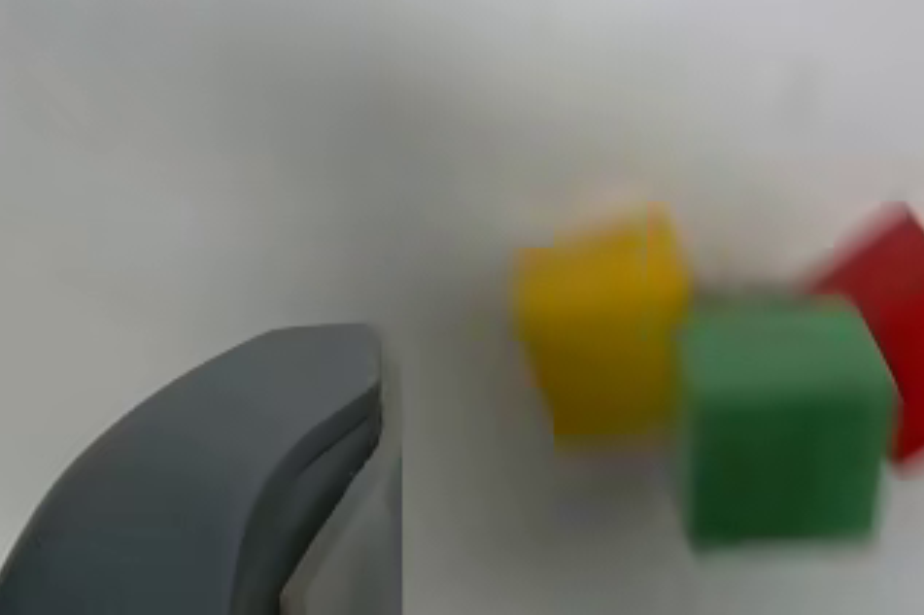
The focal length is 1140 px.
(1) What's the minimum gripper opening that fits around the solid yellow cube?
(A) 3.9cm (B) 2.3cm
Solution: (A)
